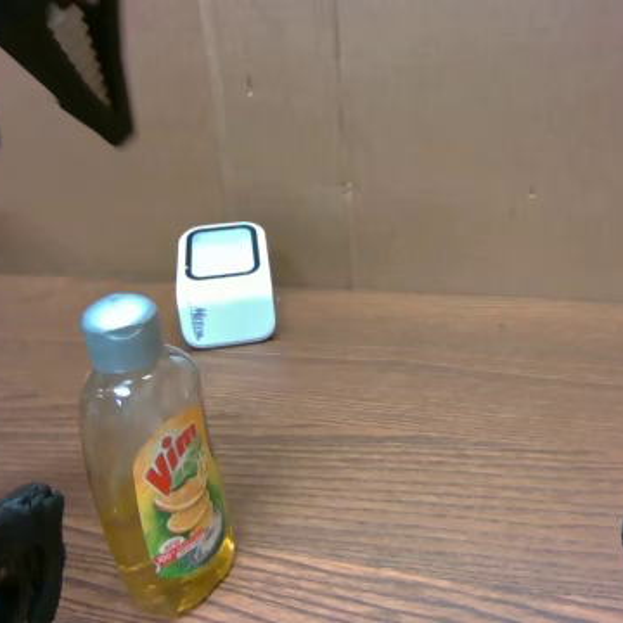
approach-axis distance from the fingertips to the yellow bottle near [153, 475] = 4.9in
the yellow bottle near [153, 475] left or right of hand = left
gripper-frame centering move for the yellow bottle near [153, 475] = 3.7in to the left / 4.0in down
